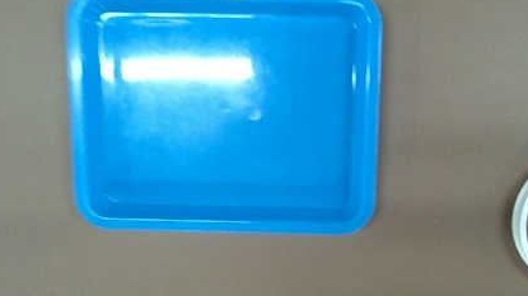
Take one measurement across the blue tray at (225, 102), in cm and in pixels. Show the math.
True span ≈ 33.4 cm
Edges: (72, 105), (378, 112)
Apparent span = sqrt((378 - 72)^2 + (112 - 105)^2) = 306 px
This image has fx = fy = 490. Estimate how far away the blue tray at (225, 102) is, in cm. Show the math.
Depth = focal length * true span / apparent span = 490 * 33.4 / 306 = 53.5 cm
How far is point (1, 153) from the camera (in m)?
0.564
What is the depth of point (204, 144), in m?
0.565
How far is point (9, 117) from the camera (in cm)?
55.8
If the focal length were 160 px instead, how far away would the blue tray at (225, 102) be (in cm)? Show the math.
Depth = focal length * true span / apparent span = 160 * 33.4 / 306 = 17.5 cm
